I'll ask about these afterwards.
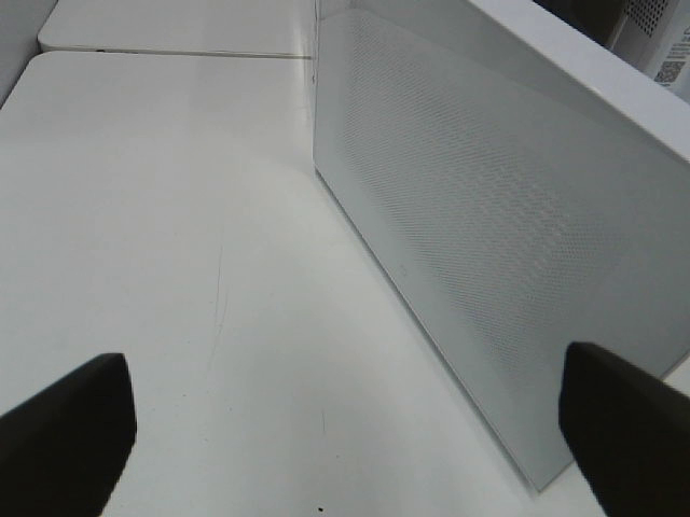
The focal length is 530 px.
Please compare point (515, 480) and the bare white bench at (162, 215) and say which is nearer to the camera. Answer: Point (515, 480)
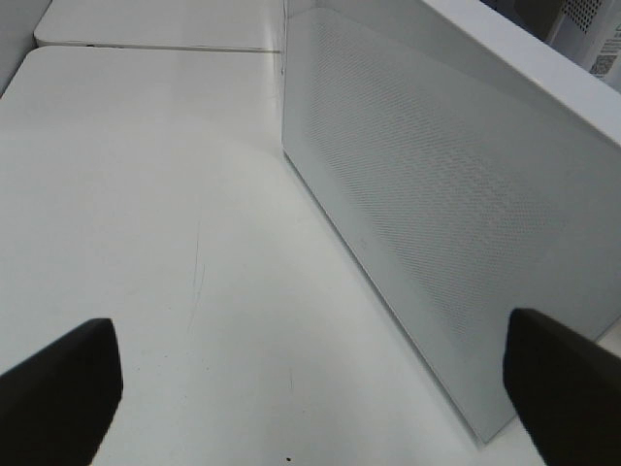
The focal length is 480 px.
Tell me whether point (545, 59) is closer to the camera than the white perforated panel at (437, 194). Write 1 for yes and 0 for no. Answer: 1
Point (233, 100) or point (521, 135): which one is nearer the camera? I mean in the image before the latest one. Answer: Point (521, 135)
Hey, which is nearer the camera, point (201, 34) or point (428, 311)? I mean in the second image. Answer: Point (428, 311)
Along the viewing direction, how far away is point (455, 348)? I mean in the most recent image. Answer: 360 millimeters
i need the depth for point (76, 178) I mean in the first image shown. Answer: 540 millimeters
